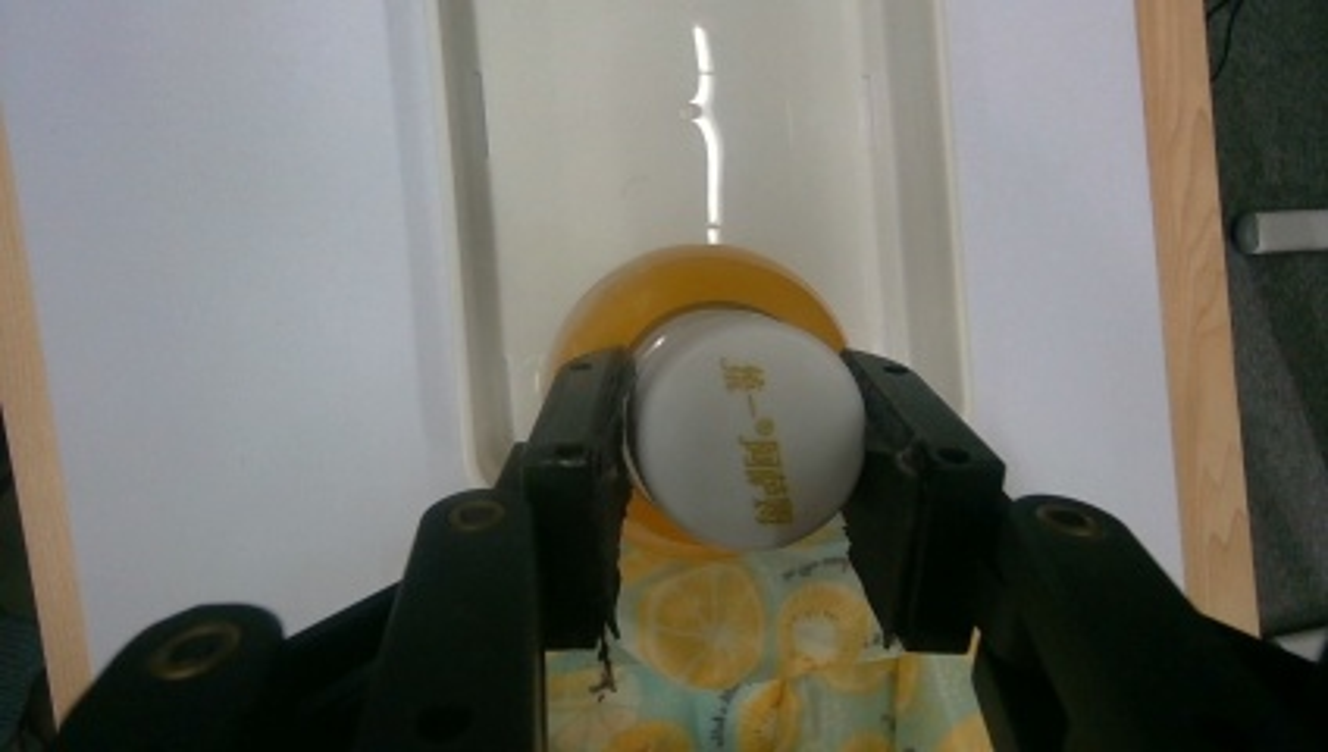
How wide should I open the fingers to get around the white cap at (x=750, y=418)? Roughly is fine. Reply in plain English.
The width across the white cap at (x=750, y=418) works out to 3 cm.
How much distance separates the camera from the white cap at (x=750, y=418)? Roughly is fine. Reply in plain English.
Looking through the camera, the white cap at (x=750, y=418) is about 9 cm away.
